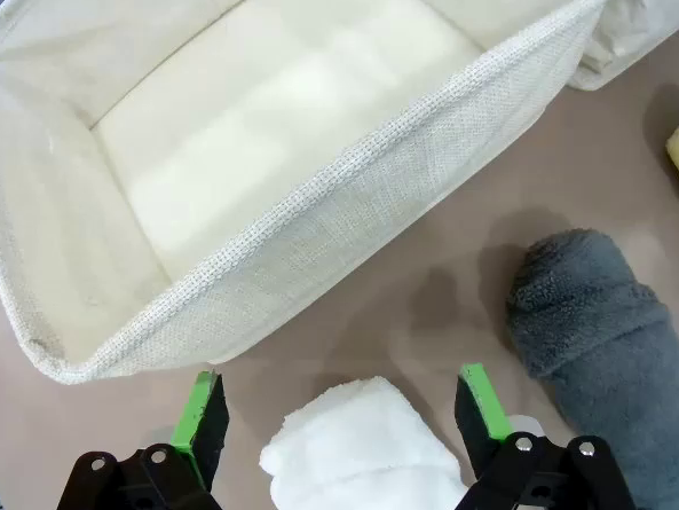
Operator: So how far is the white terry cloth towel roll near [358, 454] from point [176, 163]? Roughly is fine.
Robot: The actual distance between the white terry cloth towel roll near [358, 454] and point [176, 163] is close to 21 cm.
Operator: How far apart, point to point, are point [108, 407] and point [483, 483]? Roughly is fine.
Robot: distance from point [108, 407] to point [483, 483] is roughly 27 cm
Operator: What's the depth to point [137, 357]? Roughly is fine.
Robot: Seen from the camera, point [137, 357] lies at a depth of 13 cm.
